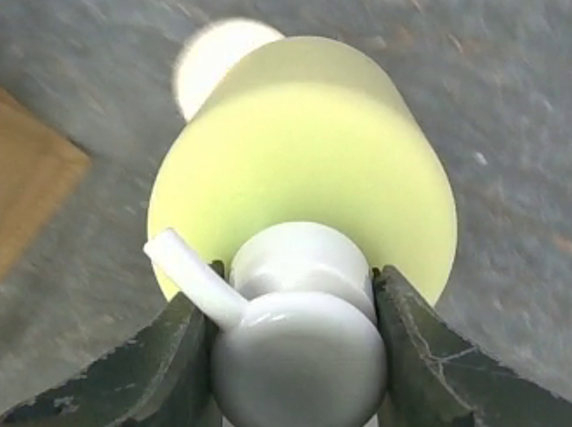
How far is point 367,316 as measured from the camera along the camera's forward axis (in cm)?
12.7

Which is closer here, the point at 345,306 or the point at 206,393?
the point at 206,393

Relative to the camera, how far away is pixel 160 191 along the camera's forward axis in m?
0.163

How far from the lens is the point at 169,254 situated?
0.114 metres

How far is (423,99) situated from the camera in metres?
0.486

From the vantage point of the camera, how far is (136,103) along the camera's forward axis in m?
0.471

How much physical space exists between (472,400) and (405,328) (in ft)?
0.106

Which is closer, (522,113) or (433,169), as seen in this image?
(433,169)

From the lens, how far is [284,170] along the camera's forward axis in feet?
0.499

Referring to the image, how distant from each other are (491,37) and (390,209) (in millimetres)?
380

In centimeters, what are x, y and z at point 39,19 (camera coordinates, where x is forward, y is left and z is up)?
(46.8, 16.9, 13.3)

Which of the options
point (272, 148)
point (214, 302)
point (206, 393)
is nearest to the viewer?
point (206, 393)

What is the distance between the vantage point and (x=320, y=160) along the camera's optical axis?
152mm

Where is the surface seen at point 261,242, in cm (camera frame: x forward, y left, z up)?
(13.9, 0.5, -0.6)

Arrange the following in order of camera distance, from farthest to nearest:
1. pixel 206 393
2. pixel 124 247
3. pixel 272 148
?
pixel 124 247, pixel 272 148, pixel 206 393

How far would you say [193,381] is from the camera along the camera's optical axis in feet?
0.283

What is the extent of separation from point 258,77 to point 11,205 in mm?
258

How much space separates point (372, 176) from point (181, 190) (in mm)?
44

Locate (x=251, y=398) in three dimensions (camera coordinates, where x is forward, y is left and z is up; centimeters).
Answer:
(8.0, 0.4, -2.2)

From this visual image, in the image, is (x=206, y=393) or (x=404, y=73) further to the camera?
(x=404, y=73)

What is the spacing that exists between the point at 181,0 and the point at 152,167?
0.119m

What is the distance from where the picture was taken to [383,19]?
48.5cm

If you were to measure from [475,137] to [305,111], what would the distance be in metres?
0.361
